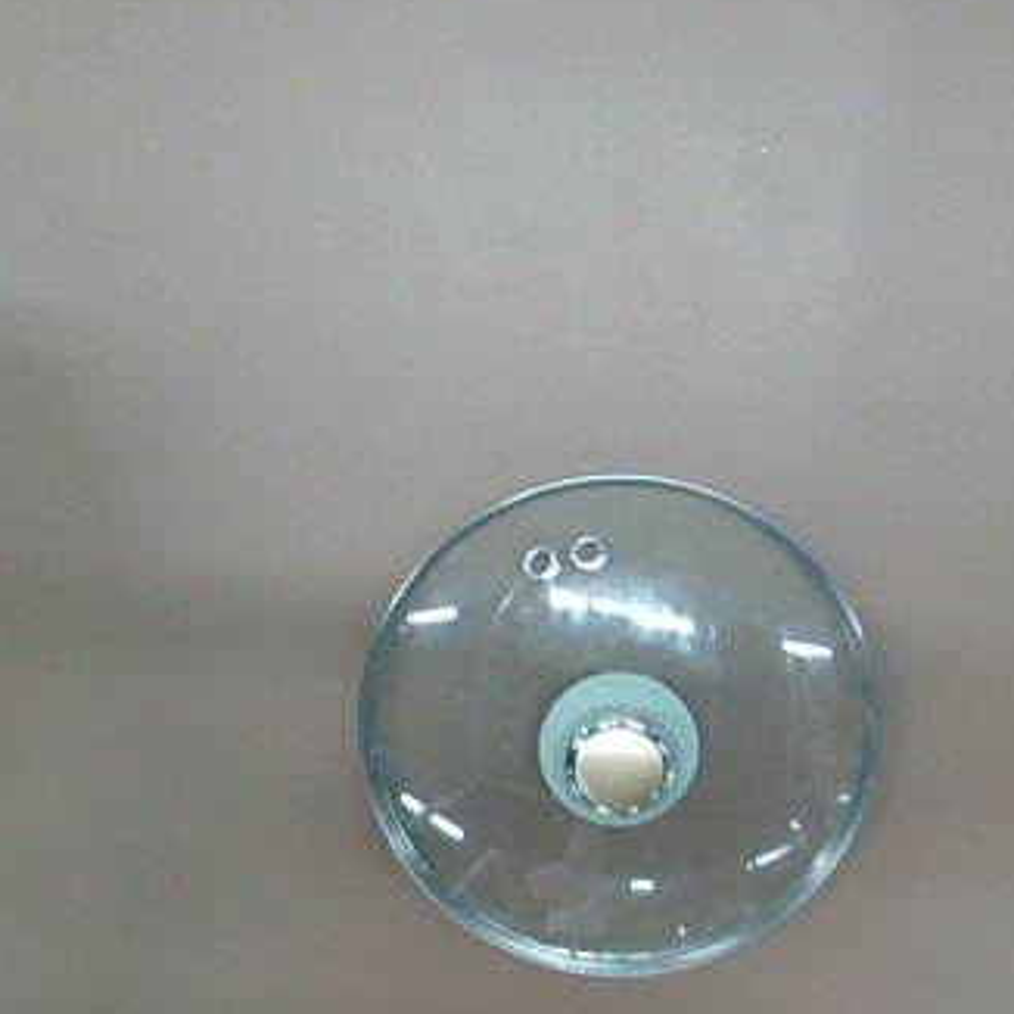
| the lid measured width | 23.8 cm |
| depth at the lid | 50.3 cm |
